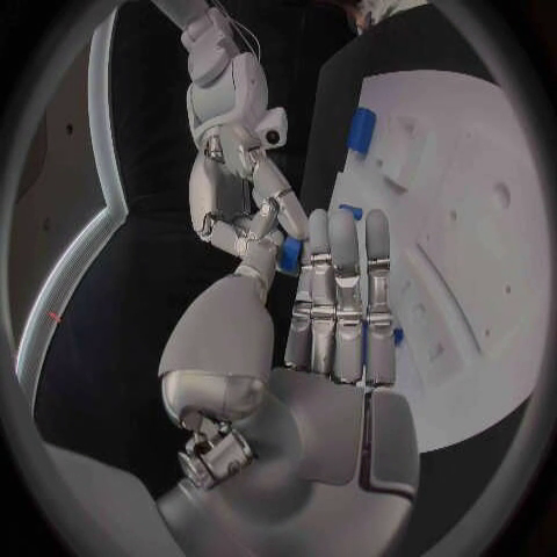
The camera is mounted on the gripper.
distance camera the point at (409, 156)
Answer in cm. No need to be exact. About 12 cm
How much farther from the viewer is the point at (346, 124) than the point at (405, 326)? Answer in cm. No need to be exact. About 13 cm
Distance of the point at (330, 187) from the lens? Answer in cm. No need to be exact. About 38 cm
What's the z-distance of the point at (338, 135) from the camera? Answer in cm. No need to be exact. About 31 cm
